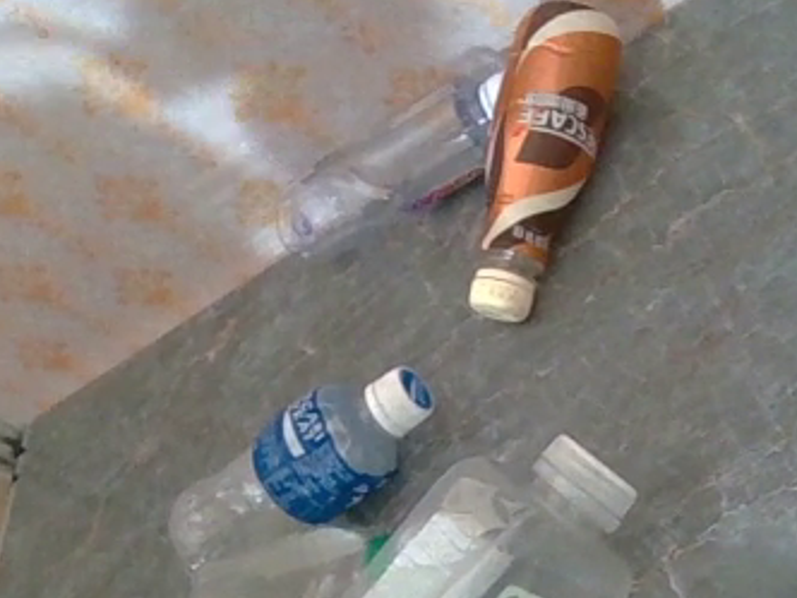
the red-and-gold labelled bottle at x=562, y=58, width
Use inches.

~2.0 in.

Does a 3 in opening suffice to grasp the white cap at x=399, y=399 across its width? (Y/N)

Y.

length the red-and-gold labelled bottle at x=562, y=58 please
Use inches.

~6.6 in.

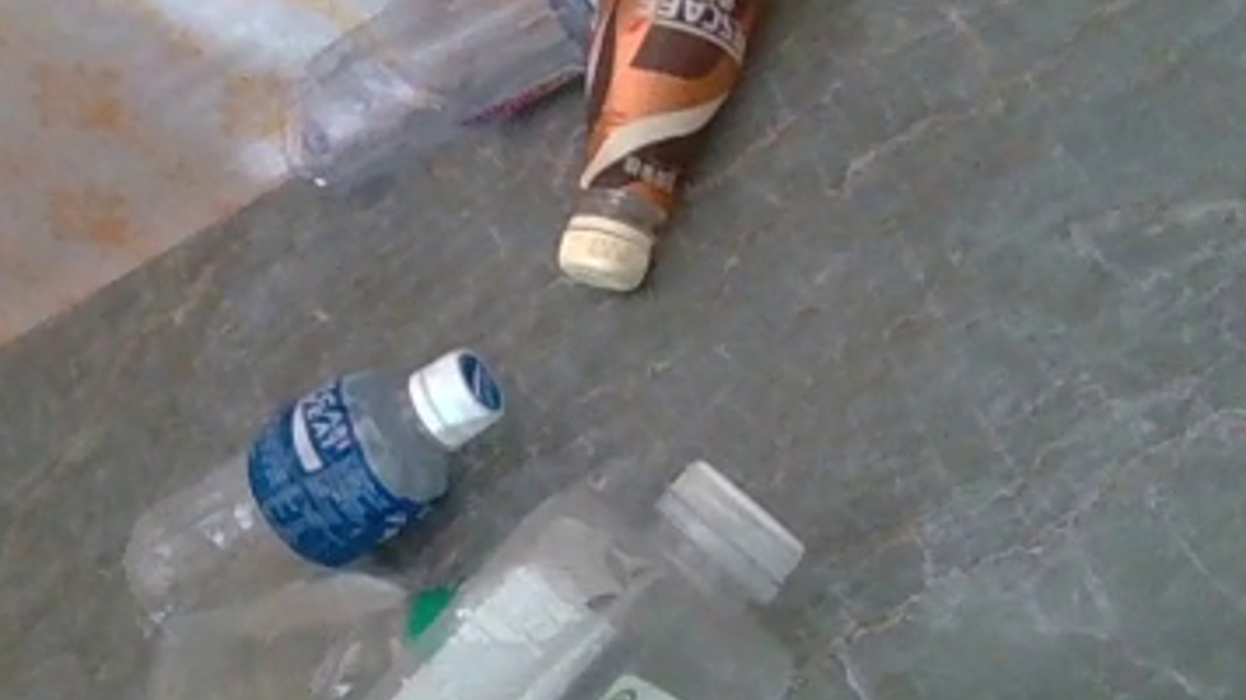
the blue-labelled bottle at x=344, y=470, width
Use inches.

~2.3 in.

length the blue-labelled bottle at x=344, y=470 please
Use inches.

~6.5 in.

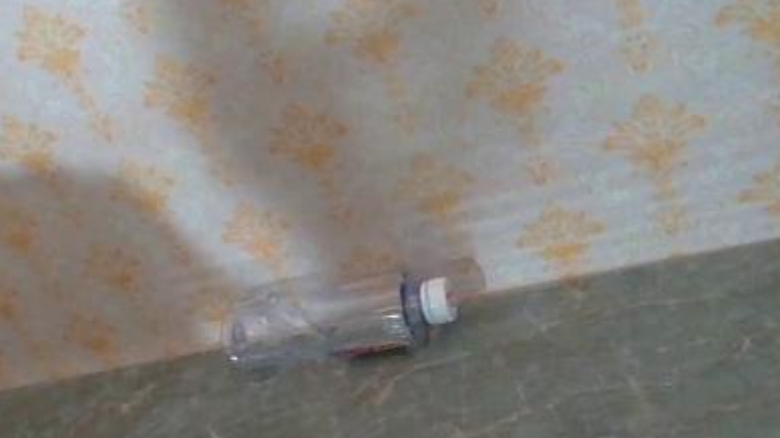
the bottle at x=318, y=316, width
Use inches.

~2.3 in.

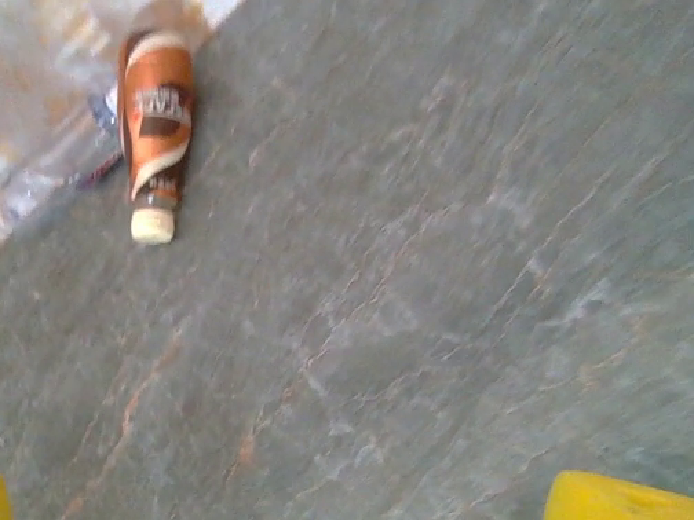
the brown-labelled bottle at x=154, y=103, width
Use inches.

~2.1 in.

